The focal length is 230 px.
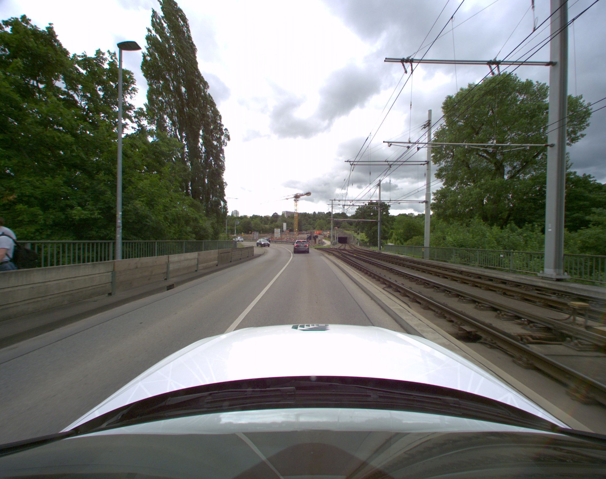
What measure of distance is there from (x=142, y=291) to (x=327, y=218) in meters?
30.5

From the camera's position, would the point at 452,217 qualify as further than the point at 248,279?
Yes

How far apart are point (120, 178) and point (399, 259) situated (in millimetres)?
17892

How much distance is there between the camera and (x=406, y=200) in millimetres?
19309

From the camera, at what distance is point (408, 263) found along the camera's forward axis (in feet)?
46.3

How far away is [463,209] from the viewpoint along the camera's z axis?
30.7m

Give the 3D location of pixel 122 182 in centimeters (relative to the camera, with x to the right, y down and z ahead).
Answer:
(-729, -217, 894)

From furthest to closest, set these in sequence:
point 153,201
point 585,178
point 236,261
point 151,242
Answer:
point 585,178 > point 236,261 > point 153,201 > point 151,242

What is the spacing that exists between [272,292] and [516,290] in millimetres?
7072

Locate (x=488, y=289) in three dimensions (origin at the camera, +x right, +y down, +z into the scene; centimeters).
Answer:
(592, 165, 739)

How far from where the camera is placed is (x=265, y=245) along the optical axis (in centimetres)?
4519

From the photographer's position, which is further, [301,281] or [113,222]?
[113,222]

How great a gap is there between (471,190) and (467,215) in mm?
3415

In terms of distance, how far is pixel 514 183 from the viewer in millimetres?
28647

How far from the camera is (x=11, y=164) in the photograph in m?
7.16

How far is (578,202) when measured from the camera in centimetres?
2639

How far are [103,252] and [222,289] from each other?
237 inches

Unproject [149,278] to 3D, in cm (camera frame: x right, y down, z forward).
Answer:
(-469, 118, 675)

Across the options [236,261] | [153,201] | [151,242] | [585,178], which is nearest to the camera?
[151,242]

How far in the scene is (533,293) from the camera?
6960 mm

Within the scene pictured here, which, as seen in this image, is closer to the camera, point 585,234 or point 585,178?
point 585,234

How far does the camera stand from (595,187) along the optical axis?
89.1 ft

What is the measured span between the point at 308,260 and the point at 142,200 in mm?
11098
